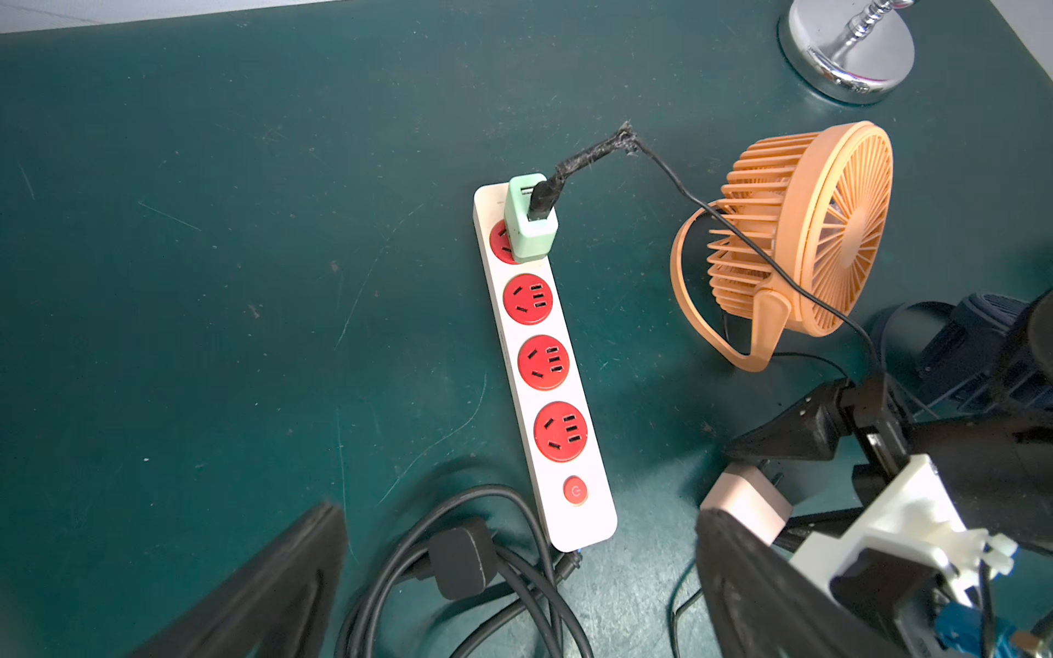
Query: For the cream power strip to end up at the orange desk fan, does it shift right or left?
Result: Right.
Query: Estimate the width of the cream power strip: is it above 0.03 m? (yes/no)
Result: Yes.
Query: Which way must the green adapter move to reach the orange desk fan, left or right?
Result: Right.
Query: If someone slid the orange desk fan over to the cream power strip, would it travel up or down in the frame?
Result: Down.
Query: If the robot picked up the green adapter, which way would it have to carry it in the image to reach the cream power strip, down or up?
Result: Down.
